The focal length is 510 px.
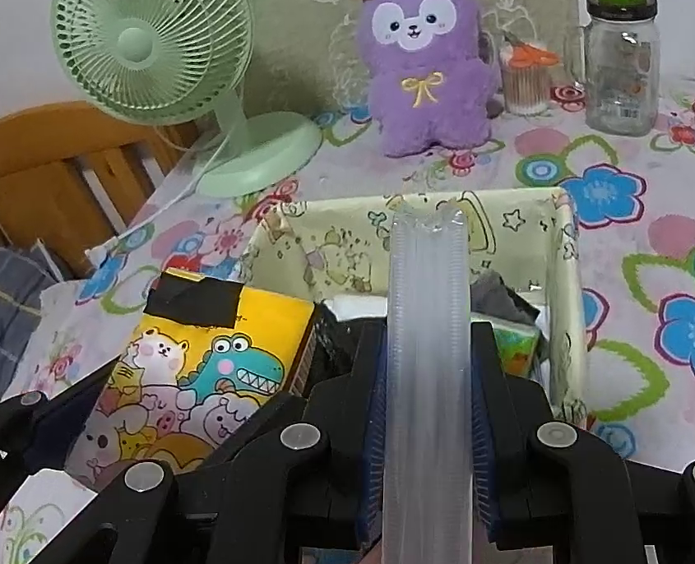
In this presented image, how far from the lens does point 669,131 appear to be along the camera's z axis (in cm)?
42.8

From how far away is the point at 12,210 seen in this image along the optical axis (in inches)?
37.03

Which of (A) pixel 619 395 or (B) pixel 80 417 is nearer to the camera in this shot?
(B) pixel 80 417

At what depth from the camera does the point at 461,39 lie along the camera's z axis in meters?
0.46

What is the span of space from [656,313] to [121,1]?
0.50m

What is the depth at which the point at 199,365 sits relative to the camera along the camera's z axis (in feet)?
0.44

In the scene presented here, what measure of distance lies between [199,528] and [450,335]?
0.211 feet

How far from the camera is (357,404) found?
0.301ft

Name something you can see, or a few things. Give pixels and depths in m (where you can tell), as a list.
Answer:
- clear plastic sleeve (428, 387)
- bench (52, 175): 0.833 m

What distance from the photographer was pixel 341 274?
35.8cm

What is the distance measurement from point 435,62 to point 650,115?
0.23 m

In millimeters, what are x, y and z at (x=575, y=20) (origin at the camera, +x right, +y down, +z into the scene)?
(261, -303, 490)

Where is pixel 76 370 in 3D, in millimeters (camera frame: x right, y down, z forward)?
(-256, 89, 423)

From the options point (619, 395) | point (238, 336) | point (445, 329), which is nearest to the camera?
point (445, 329)

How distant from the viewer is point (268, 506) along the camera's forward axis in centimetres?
6.8

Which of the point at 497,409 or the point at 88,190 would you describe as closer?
the point at 497,409

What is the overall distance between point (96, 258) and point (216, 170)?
7.01 inches

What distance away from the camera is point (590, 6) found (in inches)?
14.97
